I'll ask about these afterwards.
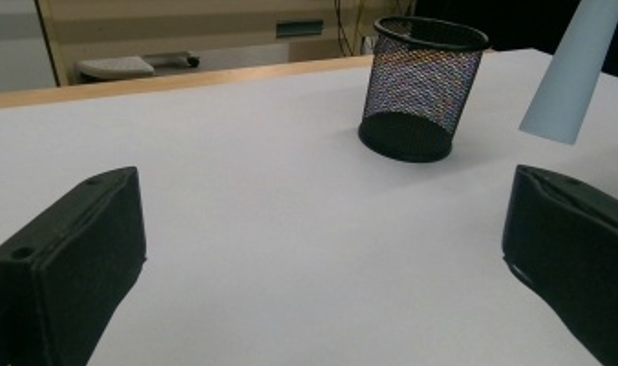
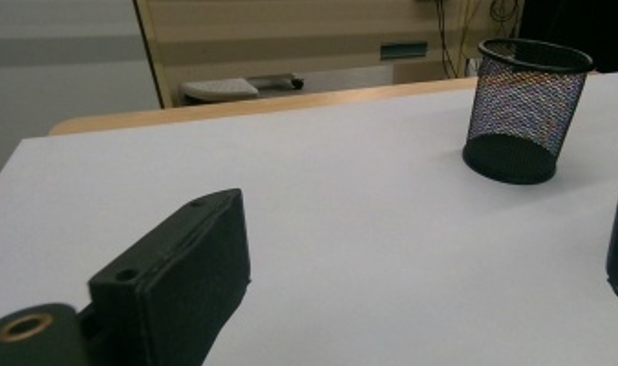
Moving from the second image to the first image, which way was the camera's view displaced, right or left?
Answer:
right
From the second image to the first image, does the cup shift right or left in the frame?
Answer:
left
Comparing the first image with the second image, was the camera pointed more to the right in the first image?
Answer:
yes
